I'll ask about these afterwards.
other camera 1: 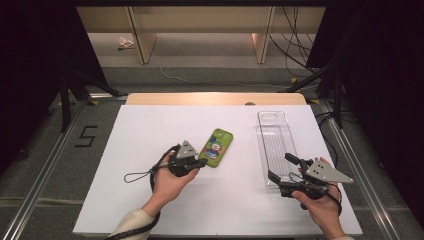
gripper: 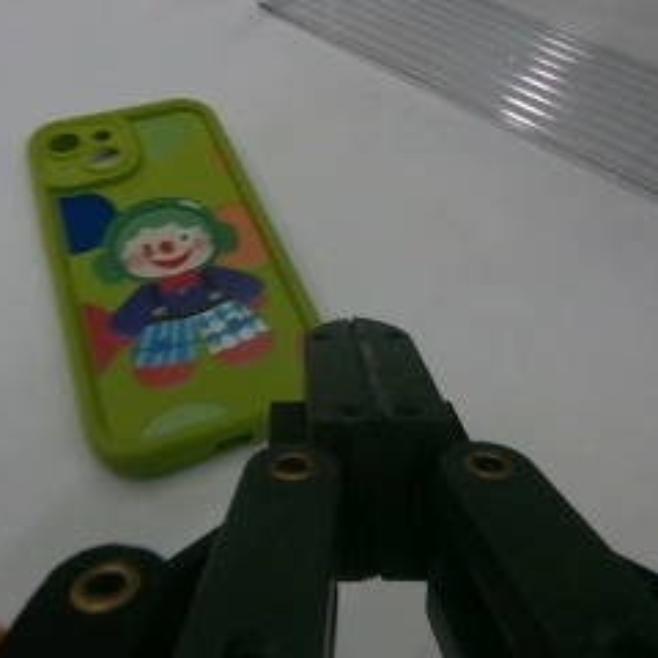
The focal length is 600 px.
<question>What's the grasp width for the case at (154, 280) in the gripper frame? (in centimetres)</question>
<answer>about 7.5 cm</answer>
